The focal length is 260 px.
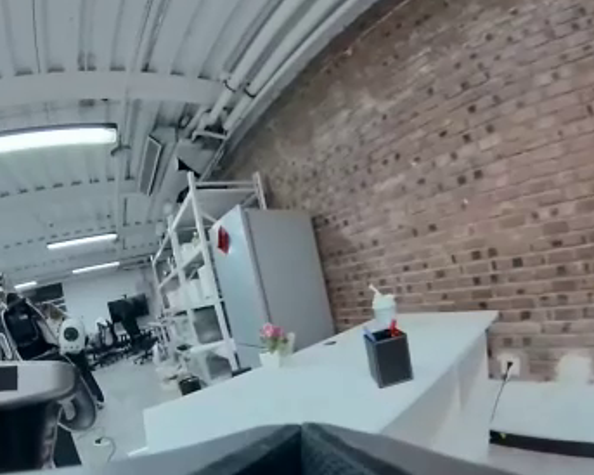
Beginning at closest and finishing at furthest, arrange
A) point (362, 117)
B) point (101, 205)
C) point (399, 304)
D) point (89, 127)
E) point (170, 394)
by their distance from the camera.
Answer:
point (399, 304) → point (362, 117) → point (89, 127) → point (170, 394) → point (101, 205)

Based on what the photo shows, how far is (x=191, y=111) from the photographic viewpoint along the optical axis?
8.321 feet

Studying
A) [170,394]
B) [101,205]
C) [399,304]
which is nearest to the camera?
[399,304]

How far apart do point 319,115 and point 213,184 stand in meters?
0.960

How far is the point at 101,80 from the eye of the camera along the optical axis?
1637 mm

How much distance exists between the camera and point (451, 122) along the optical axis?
3.702ft

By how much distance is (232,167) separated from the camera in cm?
283.3

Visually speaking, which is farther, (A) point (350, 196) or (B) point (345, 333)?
(A) point (350, 196)

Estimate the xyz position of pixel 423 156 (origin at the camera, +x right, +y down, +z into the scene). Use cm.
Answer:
(63.0, -42.4, 125.5)

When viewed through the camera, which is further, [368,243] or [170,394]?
[170,394]

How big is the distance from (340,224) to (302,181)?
49.5 cm

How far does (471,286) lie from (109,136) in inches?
105.20

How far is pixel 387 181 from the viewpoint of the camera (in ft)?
4.693

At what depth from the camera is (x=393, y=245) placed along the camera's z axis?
55.66 inches

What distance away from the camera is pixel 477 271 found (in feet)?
3.486

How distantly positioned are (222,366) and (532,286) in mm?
2725

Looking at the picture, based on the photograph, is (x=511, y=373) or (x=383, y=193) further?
(x=383, y=193)

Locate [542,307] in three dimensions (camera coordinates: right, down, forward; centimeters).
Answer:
(103.4, 24.5, 82.3)

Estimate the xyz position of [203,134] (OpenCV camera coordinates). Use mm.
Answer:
(-862, -981, 2376)

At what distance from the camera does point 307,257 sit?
171.9 cm

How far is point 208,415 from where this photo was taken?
0.561 metres

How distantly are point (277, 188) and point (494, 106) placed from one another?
63.94 inches

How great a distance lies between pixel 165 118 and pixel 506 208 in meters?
2.914
